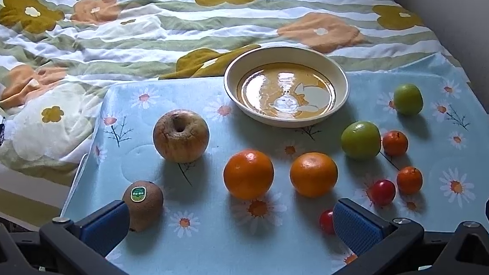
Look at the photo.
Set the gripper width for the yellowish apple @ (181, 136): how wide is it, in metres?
0.072 metres
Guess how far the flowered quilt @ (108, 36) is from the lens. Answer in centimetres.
108.2 centimetres
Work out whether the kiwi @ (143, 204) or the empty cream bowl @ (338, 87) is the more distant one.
the empty cream bowl
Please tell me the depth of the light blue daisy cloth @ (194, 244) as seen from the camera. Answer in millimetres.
346 millimetres
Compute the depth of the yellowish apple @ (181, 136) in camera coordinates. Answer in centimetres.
39.0 centimetres
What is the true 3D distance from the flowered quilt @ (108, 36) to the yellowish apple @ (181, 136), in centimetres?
87.2 centimetres
